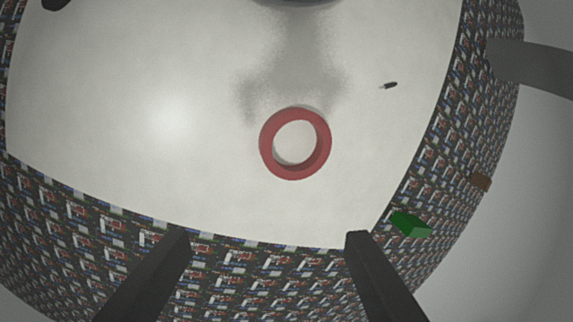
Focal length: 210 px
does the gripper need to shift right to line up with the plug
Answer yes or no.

Yes.

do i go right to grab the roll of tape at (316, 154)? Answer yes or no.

Yes.

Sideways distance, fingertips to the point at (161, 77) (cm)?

Left 14.8 cm.

